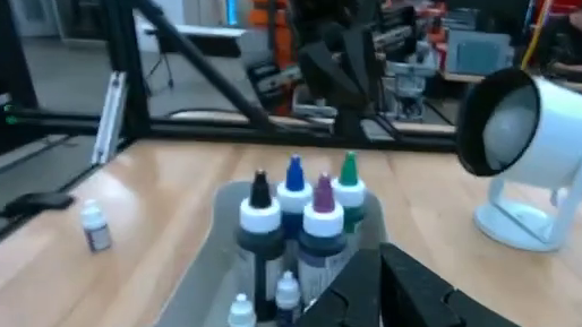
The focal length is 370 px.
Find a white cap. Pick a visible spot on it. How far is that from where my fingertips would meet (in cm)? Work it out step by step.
Where the fingertips would meet: at (378, 256), depth ≈ 10.9 cm
White cap: at (289, 289), depth ≈ 25.1 cm
Ahead = object depth - fingertip depth = 25.1 - 10.9 = 14.2 cm
Right of the fingertips ≈ -4.7 cm
Down from the fingertips ≈ 4.7 cm
Distance = √(ahead² + right² + down²) = √(14.2² + (-4.7)² + 4.7²) = 15.7 cm
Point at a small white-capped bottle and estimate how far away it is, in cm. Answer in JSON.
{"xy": [95, 226], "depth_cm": 33.6}
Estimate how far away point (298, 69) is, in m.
0.376
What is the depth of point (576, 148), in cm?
34.1
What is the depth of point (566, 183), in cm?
36.7
